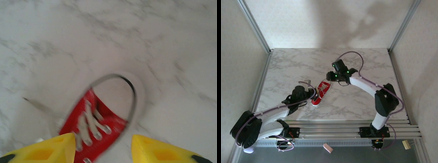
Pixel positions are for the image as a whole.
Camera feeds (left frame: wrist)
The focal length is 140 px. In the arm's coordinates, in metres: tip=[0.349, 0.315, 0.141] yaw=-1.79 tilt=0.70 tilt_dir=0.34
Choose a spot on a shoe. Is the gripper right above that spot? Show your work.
Shoe: at (99, 123)
Going straight down, the gripper lands at: (138, 123)
Offset right in the picture ≈ -0.042 m
Offset up in the picture ≈ 0.002 m
Picture right, in the arm's axes = (cos(yaw), sin(yaw)) = (cos(-1.79), sin(-1.79)) = (-0.217, -0.976)
Picture up, in the arm's axes = (-sin(yaw), cos(yaw)) = (0.976, -0.217)
Move = offset right * picture right + offset up * picture up = -0.042 * (-0.217, -0.976) + 0.002 * (0.976, -0.217) = (0.011, 0.041) m
Target = tip + move = (0.349, 0.315) + (0.011, 0.041) = (0.360, 0.356) m
Length of the move = sqrt(0.011^2 + 0.041^2) = 0.042 m
Lined up (within 0.02 m)? 0.042 >= 0.02, so no
